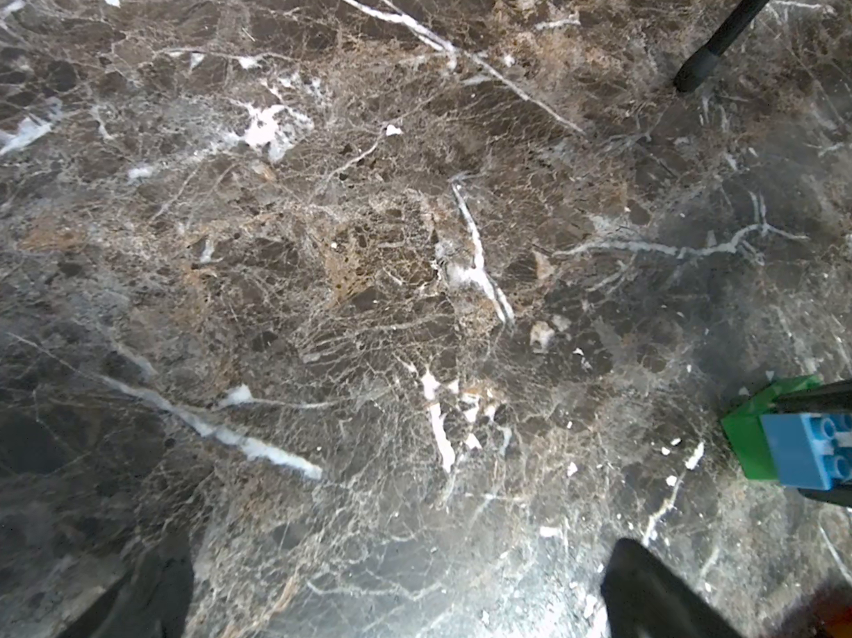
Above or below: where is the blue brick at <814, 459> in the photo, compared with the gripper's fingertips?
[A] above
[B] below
A
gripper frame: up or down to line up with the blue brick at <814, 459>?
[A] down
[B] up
A
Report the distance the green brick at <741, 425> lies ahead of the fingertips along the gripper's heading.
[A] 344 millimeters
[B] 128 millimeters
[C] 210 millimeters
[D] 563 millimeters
B
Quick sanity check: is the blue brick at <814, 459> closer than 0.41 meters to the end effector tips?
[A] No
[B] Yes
B
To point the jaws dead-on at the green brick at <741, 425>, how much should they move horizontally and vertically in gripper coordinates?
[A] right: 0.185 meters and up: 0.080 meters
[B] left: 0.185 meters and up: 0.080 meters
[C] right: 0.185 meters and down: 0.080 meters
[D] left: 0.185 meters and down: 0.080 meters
C
